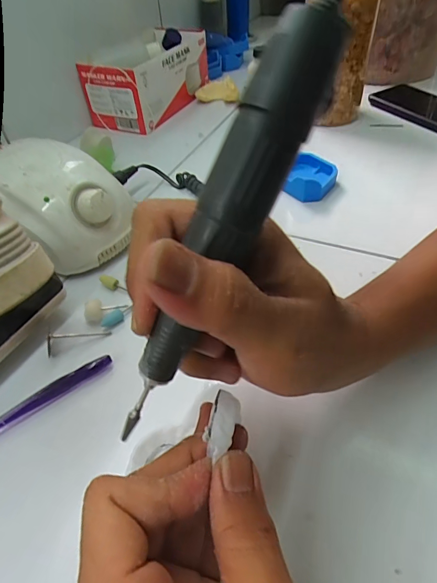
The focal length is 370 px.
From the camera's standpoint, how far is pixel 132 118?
1.753 ft

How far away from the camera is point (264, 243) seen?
16.0 centimetres

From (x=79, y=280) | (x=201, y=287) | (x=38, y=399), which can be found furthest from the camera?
(x=79, y=280)

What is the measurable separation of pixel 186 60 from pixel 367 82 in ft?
0.983

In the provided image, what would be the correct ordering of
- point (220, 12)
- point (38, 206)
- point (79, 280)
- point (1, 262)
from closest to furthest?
point (1, 262) < point (38, 206) < point (79, 280) < point (220, 12)

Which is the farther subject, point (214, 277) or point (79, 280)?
point (79, 280)

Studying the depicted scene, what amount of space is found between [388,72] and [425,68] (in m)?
0.079

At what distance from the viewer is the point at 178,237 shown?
0.500ft

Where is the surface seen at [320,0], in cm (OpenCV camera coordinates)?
(12.3, -34.8, 44.5)

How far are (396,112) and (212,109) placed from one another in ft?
0.907

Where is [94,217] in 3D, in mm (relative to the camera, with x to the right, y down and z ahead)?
(-106, -63, 319)

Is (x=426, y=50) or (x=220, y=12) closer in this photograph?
(x=426, y=50)

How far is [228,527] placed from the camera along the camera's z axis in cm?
13.6

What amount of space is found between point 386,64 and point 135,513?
28.42 inches

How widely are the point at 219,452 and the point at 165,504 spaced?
0.097ft

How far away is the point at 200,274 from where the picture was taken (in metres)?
0.121

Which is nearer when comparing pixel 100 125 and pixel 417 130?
pixel 417 130

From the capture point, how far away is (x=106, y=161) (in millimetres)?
471

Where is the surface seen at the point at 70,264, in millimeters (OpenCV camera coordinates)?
(-132, -24, 331)

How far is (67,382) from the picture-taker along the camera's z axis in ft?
0.858

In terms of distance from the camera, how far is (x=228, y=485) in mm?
148

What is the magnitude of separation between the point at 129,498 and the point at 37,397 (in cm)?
14.6

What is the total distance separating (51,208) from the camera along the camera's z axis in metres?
0.312
